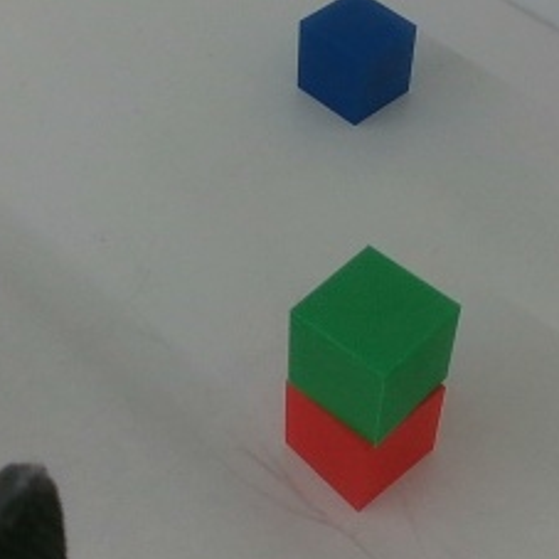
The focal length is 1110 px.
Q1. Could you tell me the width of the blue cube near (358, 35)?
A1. approx. 3.1 in

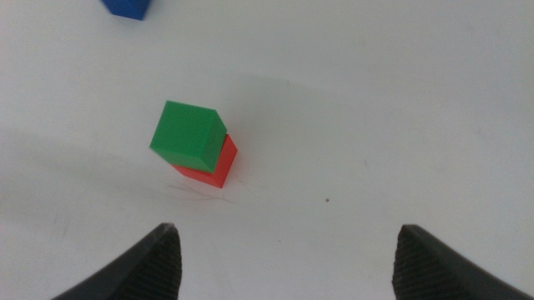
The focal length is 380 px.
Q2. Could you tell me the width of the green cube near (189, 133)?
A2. approx. 2.6 in

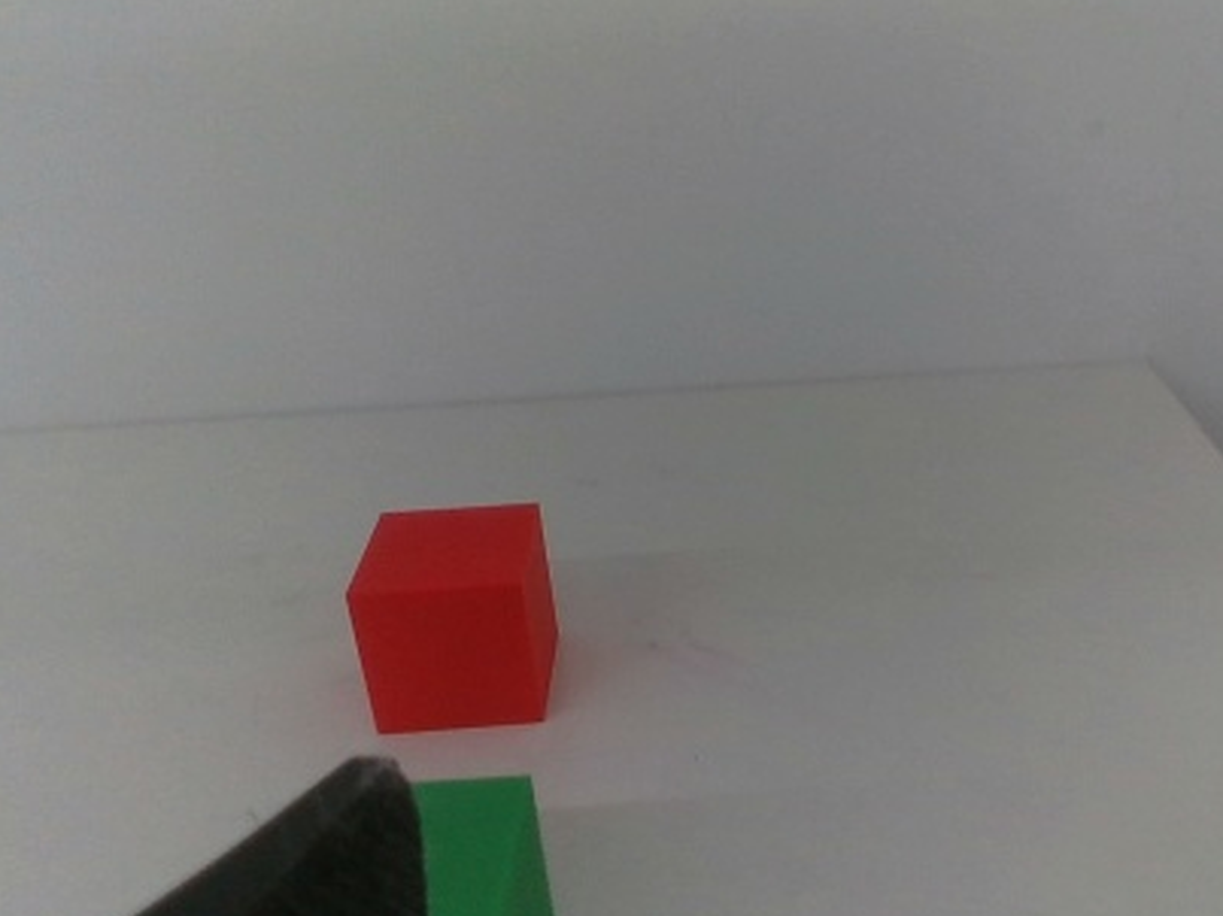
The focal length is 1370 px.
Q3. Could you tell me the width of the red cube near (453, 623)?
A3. approx. 2.5 in

